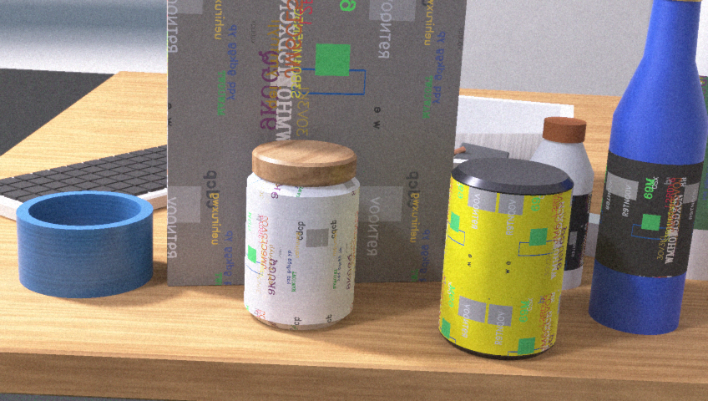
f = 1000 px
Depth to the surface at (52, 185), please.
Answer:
33.8 inches.
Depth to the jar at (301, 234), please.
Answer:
24.0 inches.
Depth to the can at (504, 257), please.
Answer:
23.0 inches.
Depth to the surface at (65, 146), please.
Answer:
41.8 inches.
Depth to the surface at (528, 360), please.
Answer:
24.0 inches.
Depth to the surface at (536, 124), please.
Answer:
40.8 inches.
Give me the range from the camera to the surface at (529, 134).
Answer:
36.1 inches.
